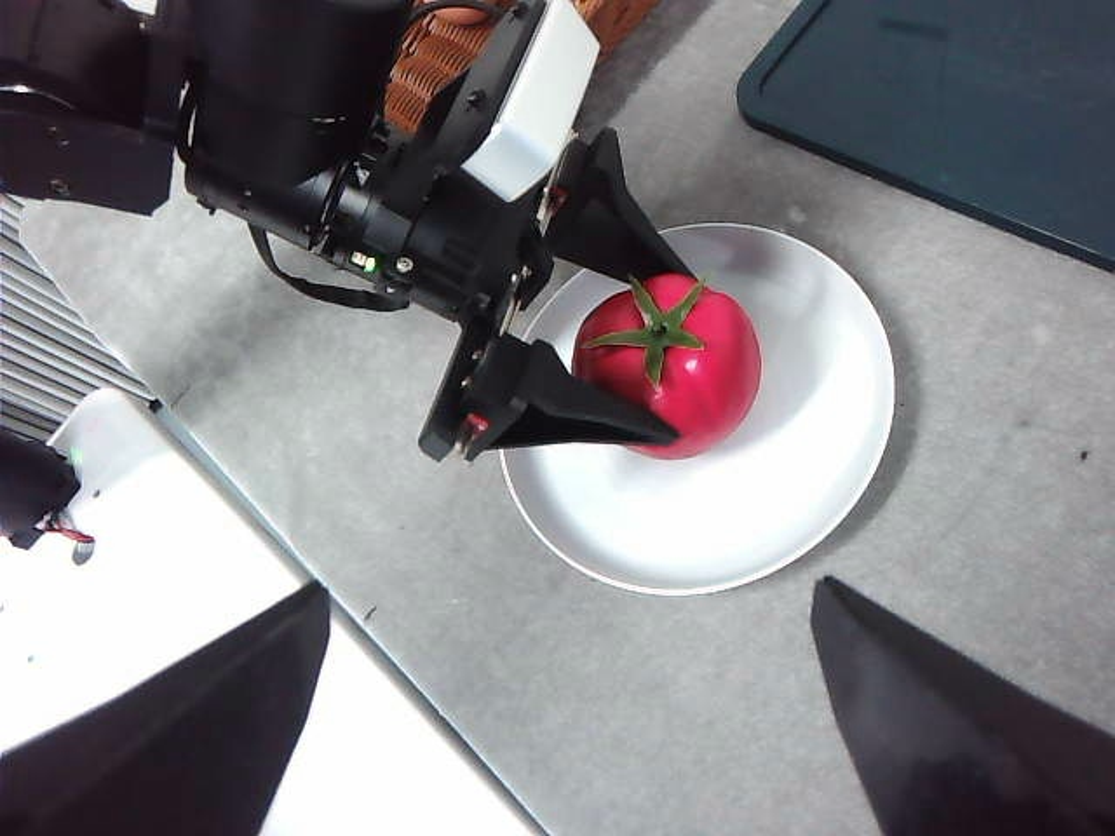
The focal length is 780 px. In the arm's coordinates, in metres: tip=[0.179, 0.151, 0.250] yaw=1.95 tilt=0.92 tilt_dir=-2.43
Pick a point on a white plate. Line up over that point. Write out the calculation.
White plate: at (783, 497)
Going straight down, the gripper lands at: (801, 740)
Gap right in the picture ≈ 0.006 m (measured in the arm's xy plane; from this camera angle, the point appears left of the landing spot)
Gap up in the picture ≈ 0.097 m
Picture right, in the arm's axes = (cos(yaw), sin(yaw)) = (cos(1.95), sin(1.95)) = (-0.370, 0.929)
Picture up, in the arm's axes = (-sin(yaw), cos(yaw)) = (-0.929, -0.370)
Move = gap right × picture right + gap up × picture up = 0.006 × (-0.370, 0.929) + 0.097 × (-0.929, -0.370) = (-0.092, -0.030) m
New position = tip + move = (0.179, 0.151) + (-0.092, -0.030) = (0.087, 0.121) m
Length of the move = √((-0.092)² + (-0.030)²) = 0.097 m
Lined up already (within 0.02 m)? 0.097 ≥ 0.02, so no
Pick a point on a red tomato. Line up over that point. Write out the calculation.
Red tomato: at (706, 375)
Going straight down, the gripper lands at: (801, 740)
Gap right in the picture ≈ -0.008 m
Gap up in the picture ≈ 0.125 m
Picture right, in the arm's axes = (cos(yaw), sin(yaw)) = (cos(1.95), sin(1.95)) = (-0.370, 0.929)
Picture up, in the arm's axes = (-sin(yaw), cos(yaw)) = (-0.929, -0.370)
Move = gap right × picture right + gap up × picture up = -0.008 × (-0.370, 0.929) + 0.125 × (-0.929, -0.370) = (-0.113, -0.054) m
New position = tip + move = (0.179, 0.151) + (-0.113, -0.054) = (0.066, 0.097) m
Length of the move = √((-0.113)² + (-0.054)²) = 0.125 m
Lined up already (within 0.02 m)? 0.125 ≥ 0.02, so no
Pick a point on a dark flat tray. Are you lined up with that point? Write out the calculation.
Dark flat tray: at (976, 105)
Going straight down, the gripper lands at: (801, 740)
Gap right in the picture ≈ 0.120 m
Gap up in the picture ≈ 0.274 m
Picture right, in the arm's axes = (cos(yaw), sin(yaw)) = (cos(1.95), sin(1.95)) = (-0.370, 0.929)
Picture up, in the arm's axes = (-sin(yaw), cos(yaw)) = (-0.929, -0.370)
Move = gap right × picture right + gap up × picture up = 0.120 × (-0.370, 0.929) + 0.274 × (-0.929, -0.370) = (-0.299, 0.010) m
New position = tip + move = (0.179, 0.151) + (-0.299, 0.010) = (-0.120, 0.161) m
Length of the move = √((-0.299)² + 0.010²) = 0.299 m
Lined up (within 0.02 m)? 0.299 ≥ 0.02, so no
